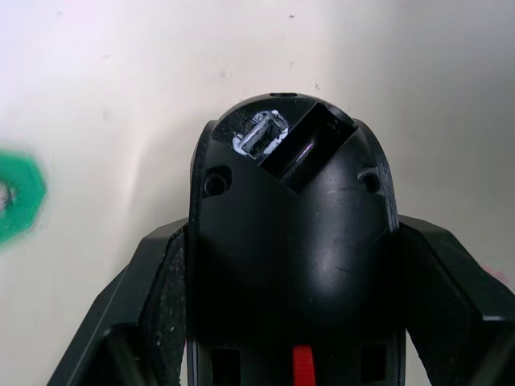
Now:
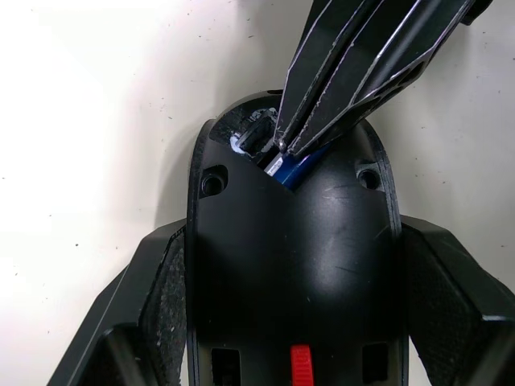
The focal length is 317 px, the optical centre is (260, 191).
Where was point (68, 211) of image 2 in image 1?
[145, 70]
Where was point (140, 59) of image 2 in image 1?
out of view
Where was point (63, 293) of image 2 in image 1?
[138, 116]
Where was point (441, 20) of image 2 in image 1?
out of view
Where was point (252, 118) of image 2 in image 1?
moved
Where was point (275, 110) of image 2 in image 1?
on the gripper
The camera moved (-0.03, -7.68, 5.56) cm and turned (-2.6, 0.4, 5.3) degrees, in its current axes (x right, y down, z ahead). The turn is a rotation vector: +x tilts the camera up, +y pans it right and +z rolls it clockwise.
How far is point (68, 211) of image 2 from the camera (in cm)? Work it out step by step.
In image 1: (145, 70)
Lens distortion: small
Without the rotation = (145, 70) rotated by (2.6, -0.4, -5.3) degrees = (129, 64)
Parallax in y = 64 − 211 = -147 px
Pixels from centre = 64 − 191 = -127 px
Depth = (focal length × move down − pixels from centre × move ahead) ÷ parallax = (317 × (-7.68) − (-127) × 5.56) ÷ (-147) = (-2434.56 − (-706.12)) ÷ (-147) = -1728.44 ÷ (-147) = 11.8 cm
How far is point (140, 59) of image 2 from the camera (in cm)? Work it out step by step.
In image 1: out of view, so can't triangulate
Estimated depth ≈ 13.0 cm
